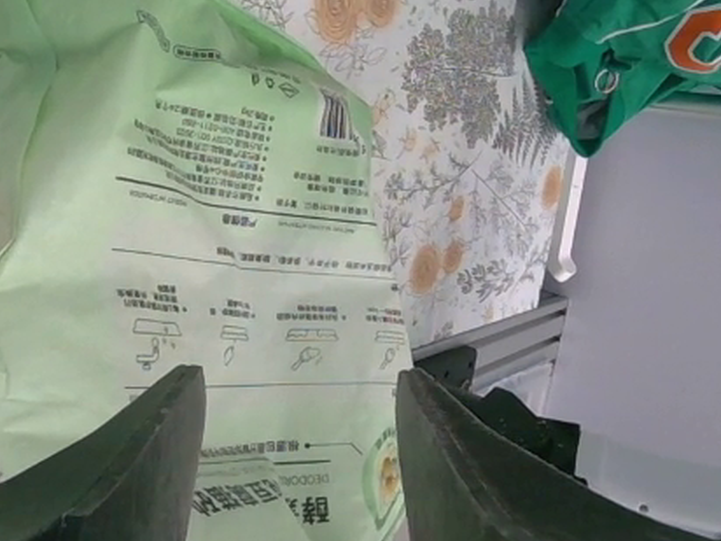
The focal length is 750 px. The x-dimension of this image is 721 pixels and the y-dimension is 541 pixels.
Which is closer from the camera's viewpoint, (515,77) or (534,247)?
(515,77)

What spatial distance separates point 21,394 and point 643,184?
683 mm

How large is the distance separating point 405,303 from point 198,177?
29.0 centimetres

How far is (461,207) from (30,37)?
15.59 inches

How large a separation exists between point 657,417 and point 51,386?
27.80 inches

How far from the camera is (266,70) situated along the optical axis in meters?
0.322

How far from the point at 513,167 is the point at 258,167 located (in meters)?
0.380

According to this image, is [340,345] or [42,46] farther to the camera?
[340,345]

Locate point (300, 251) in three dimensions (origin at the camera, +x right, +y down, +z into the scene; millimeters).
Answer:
(-27, -8, 337)

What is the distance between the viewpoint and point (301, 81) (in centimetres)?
33.7

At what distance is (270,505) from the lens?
310 millimetres

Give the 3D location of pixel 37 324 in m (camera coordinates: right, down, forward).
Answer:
(-0.102, 0.017, 0.230)

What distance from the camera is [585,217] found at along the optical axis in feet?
2.671

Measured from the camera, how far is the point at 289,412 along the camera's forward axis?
1.093 feet

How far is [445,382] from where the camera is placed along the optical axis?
0.624 m

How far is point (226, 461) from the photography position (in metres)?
0.310

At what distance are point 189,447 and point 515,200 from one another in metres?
0.575

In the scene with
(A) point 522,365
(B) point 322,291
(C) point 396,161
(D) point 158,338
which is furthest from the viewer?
(A) point 522,365

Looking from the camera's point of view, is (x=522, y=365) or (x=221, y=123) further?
(x=522, y=365)

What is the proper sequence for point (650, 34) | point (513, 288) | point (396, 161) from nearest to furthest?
1. point (396, 161)
2. point (650, 34)
3. point (513, 288)

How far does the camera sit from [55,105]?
24.9cm

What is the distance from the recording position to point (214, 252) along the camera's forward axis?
30.4cm

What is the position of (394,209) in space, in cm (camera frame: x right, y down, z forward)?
(2.3, -4.2, 52.4)
